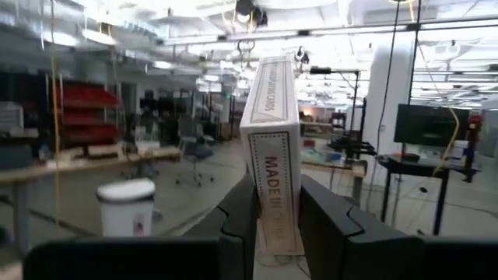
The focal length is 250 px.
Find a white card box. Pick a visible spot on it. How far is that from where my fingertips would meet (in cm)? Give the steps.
Where the fingertips would meet: at (274, 184), depth: about 10.9 cm
White card box: at (271, 140), depth: about 7.7 cm
Ahead = object depth - fingertip depth = 7.7 - 10.9 = -3.2 cm
Right of the fingertips: about -0.4 cm
Down from the fingertips: about -1.9 cm
Straight-line distance = sqrt(ahead^2 + right^2 + down^2) = sqrt((-3.2)^2 + (-0.4)^2 + (-1.9)^2) = 3.7 cm
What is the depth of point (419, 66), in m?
3.958
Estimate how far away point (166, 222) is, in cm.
285.7
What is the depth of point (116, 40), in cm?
463.5
